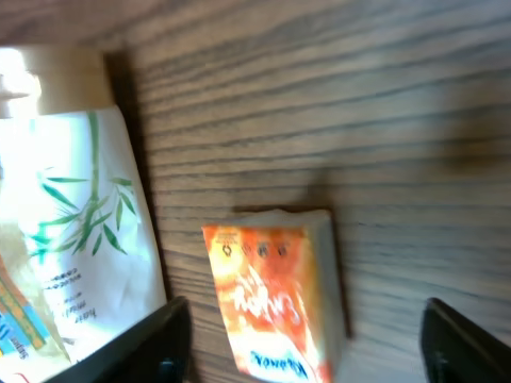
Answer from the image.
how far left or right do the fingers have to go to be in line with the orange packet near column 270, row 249 Left by 0.013 m
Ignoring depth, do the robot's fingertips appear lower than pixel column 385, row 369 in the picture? No
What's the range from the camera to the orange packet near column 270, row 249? About 0.131 m
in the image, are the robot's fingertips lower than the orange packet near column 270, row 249 Yes
